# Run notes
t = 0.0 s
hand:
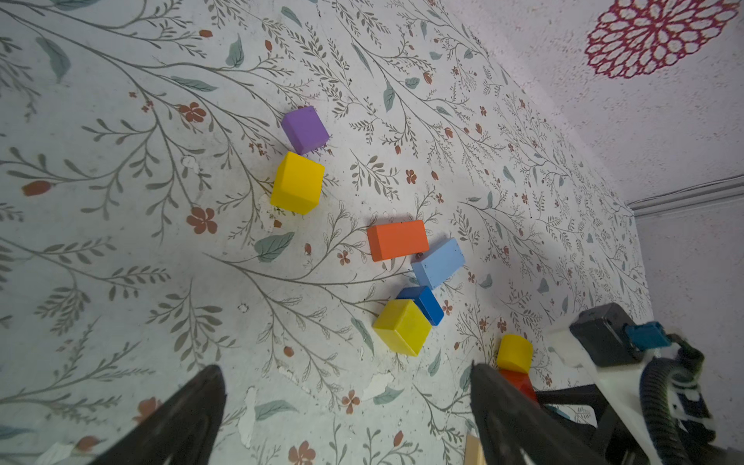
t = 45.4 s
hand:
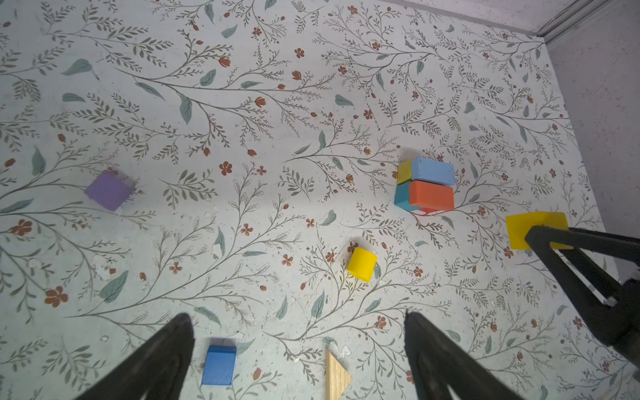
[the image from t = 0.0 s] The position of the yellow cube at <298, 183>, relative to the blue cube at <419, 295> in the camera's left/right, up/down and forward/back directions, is 9.6 centimeters to the left, 8.3 centimeters up and 3.5 centimeters back.
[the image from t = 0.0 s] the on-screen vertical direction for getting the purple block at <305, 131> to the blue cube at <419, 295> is down
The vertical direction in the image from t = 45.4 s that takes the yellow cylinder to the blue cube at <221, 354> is down.
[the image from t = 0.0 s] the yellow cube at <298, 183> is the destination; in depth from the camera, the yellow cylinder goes closer
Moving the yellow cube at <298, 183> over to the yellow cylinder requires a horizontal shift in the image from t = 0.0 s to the right.
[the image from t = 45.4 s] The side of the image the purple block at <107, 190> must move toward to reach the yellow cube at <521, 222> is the right.
